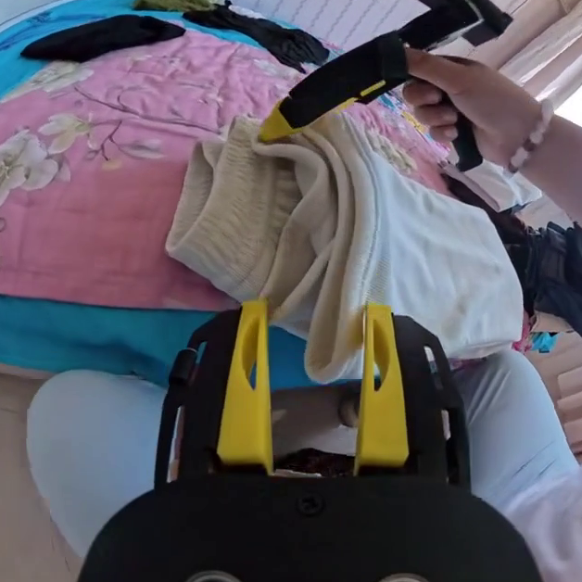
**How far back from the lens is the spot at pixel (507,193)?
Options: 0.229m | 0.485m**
0.485m

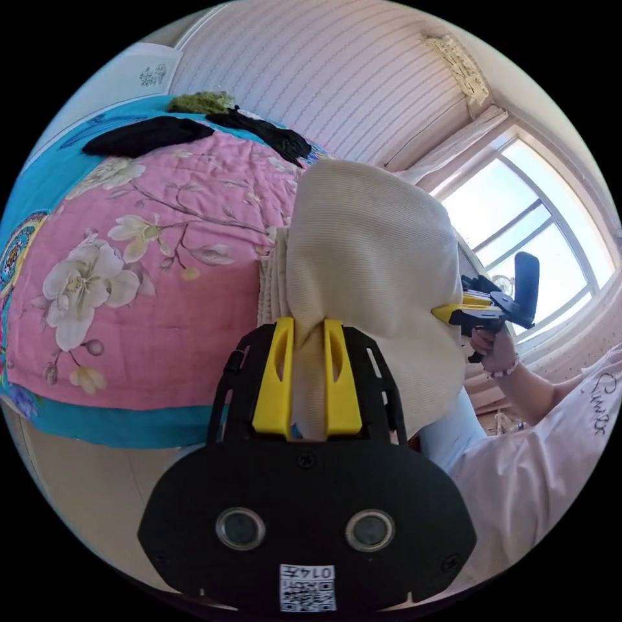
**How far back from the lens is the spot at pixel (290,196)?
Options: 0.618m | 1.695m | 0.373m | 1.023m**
0.373m

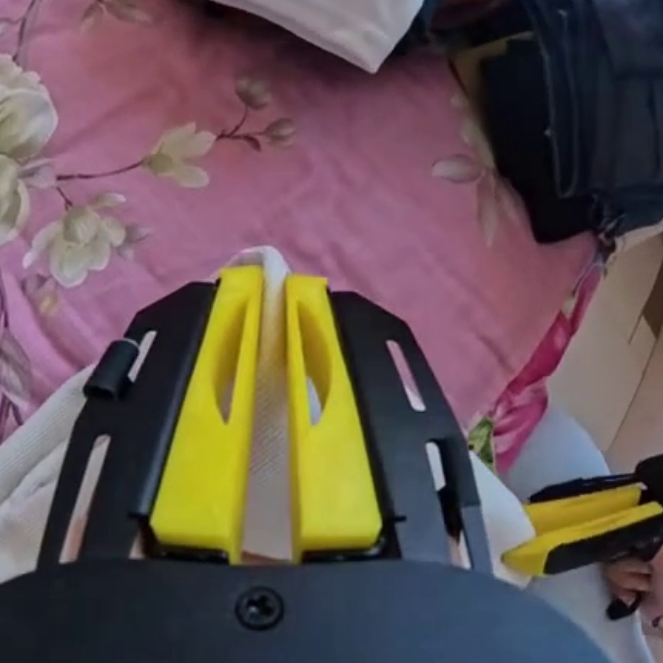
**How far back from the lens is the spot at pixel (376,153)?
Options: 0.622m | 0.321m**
0.321m

